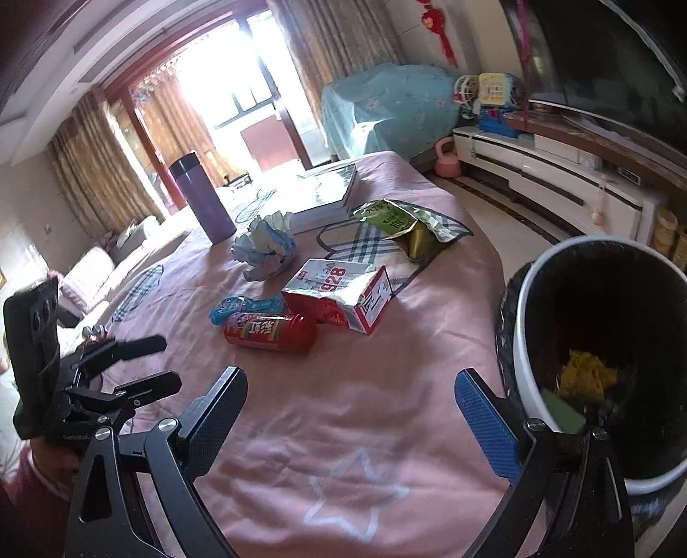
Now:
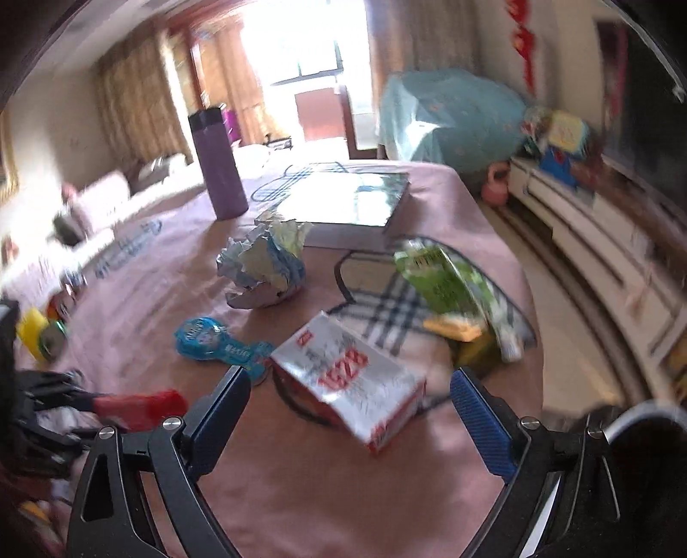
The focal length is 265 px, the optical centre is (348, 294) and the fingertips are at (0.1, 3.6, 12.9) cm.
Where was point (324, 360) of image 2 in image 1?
[318, 281]
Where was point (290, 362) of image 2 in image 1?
[296, 289]
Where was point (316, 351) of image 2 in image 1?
[311, 279]
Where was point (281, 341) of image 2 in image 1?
[287, 282]
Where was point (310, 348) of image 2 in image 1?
[307, 279]
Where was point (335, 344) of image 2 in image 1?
[323, 271]
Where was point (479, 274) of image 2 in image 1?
[419, 208]
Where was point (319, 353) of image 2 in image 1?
[313, 279]
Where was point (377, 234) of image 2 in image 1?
[340, 207]
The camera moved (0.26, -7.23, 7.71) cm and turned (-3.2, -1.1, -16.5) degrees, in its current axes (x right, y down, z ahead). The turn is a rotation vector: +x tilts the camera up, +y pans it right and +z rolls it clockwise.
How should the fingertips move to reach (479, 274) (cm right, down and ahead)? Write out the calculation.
Match in image 1: (419, 208)
Lens distortion: too large to triangulate
Depth: about 20.8 cm
Right of the camera: about 11.2 cm
Down from the camera: about -1.8 cm
Offset = (right, down, depth) - fingertips = (11.2, -1.8, 20.8) - (0.1, 3.6, 12.9) = (11.1, -5.4, 7.9) cm
Would the fingertips close on that exact spot? no
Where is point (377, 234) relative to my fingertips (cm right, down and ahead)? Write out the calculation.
Match in image 1: (340, 207)
Lens distortion: too large to triangulate
Depth: about 25.7 cm
Right of the camera: about 2.9 cm
Down from the camera: about -6.0 cm
Offset = (right, down, depth) - fingertips = (2.9, -6.0, 25.7) - (0.1, 3.6, 12.9) = (2.8, -9.6, 12.8) cm
Would the fingertips close on that exact spot? no
